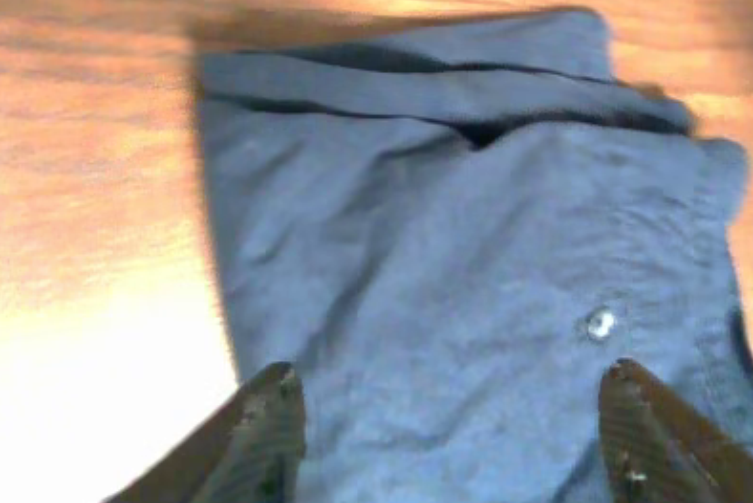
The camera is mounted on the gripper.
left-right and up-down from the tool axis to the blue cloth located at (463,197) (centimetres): right by 0.4 and down by 4.9
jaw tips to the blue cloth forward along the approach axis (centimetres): 15.4
